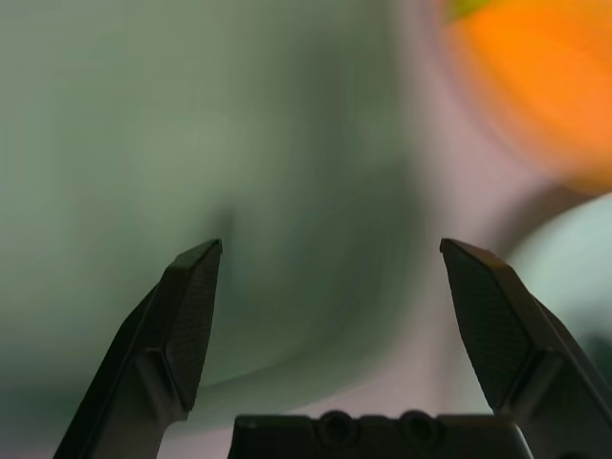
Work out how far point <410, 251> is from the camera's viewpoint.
Point <410, 251> lies at roughly 6.9 in from the camera.
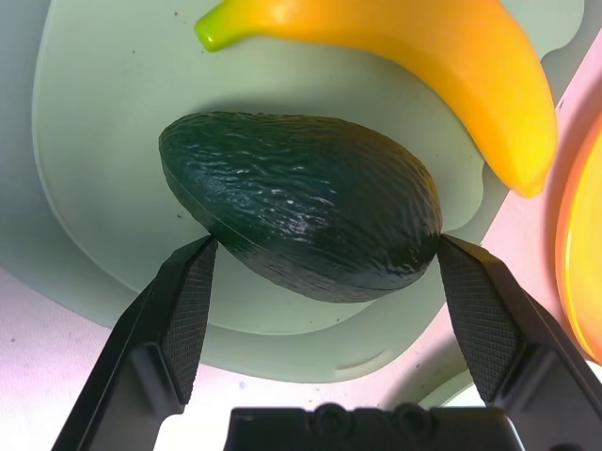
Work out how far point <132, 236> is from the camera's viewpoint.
Point <132, 236> lies at roughly 5.6 in from the camera.
